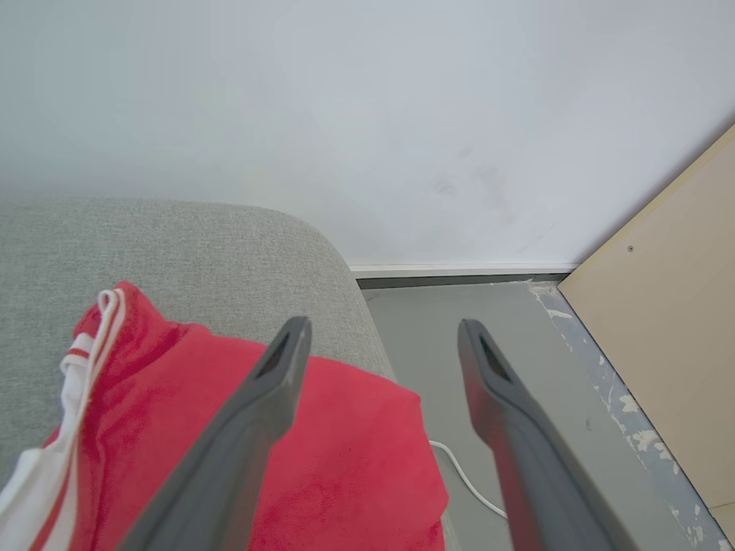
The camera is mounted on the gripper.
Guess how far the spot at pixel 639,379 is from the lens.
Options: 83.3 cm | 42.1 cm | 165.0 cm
83.3 cm
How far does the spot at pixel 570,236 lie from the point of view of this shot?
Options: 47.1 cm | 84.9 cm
84.9 cm
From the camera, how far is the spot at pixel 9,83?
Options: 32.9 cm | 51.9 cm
32.9 cm
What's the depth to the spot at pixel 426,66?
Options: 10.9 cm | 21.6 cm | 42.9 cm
42.9 cm
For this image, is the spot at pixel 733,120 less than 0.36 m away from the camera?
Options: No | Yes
No
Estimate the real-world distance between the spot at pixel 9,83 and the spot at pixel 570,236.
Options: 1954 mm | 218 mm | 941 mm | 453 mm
941 mm
